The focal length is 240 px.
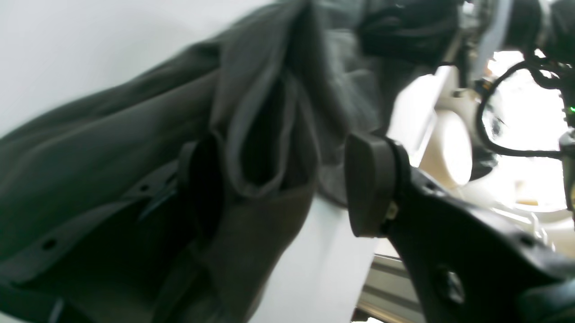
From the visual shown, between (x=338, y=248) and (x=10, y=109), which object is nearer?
(x=10, y=109)

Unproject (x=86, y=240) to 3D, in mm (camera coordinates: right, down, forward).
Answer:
(-46, 17, 54)

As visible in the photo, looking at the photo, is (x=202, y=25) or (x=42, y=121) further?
(x=202, y=25)

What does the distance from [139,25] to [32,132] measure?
79 millimetres

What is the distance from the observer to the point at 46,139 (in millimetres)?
100

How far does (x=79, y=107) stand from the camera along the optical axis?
0.364 feet

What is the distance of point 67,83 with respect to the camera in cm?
11.7

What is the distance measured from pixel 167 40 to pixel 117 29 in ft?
0.08

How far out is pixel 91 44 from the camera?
12.4 centimetres

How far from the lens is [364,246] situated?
25.4 centimetres

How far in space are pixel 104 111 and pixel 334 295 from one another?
22.4cm

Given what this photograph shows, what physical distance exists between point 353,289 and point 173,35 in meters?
0.26

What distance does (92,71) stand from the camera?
0.403 ft

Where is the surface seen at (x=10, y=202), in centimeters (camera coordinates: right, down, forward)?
(-10.9, 1.5, 9.2)

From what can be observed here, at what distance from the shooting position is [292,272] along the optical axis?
19.8 cm

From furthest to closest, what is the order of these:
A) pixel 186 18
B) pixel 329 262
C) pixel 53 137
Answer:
pixel 329 262 > pixel 186 18 > pixel 53 137

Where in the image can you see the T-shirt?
(260, 148)

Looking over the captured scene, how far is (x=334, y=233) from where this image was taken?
0.23 m
